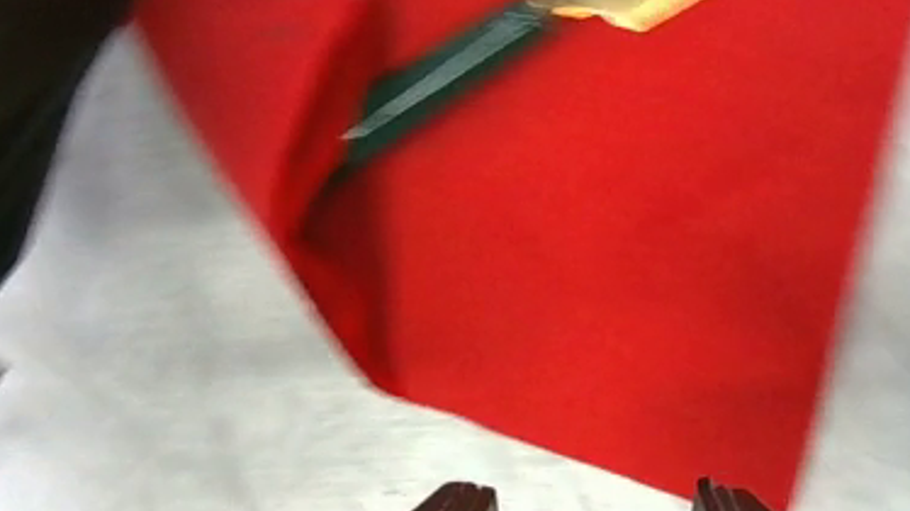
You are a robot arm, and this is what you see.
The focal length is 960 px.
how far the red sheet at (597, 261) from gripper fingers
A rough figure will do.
7 centimeters
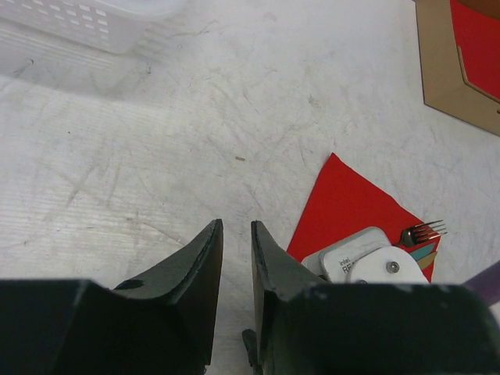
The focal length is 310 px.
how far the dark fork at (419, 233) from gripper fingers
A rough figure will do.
33 centimeters
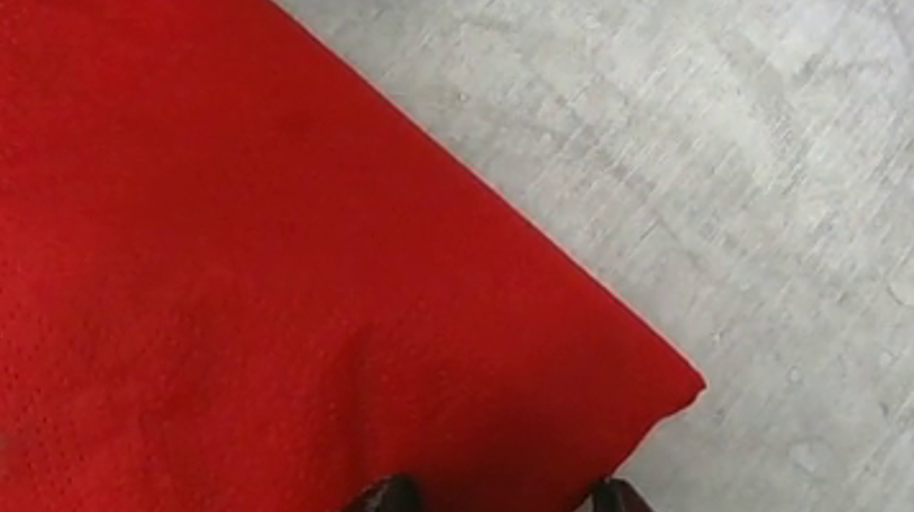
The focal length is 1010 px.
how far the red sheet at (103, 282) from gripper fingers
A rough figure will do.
7 centimeters
